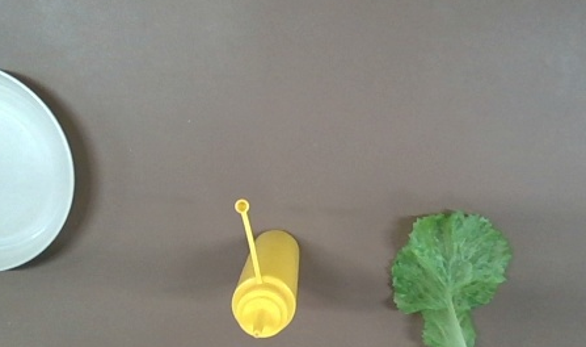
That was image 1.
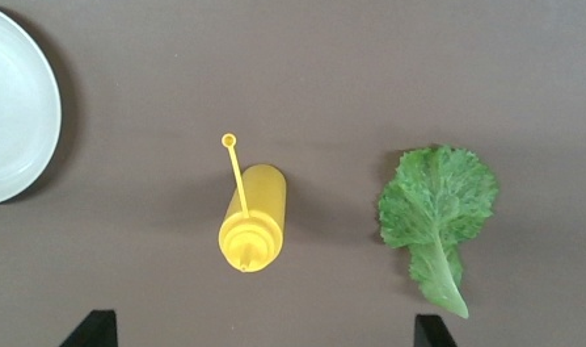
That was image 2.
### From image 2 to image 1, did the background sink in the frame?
Yes.

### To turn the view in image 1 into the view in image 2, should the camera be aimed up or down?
Down.

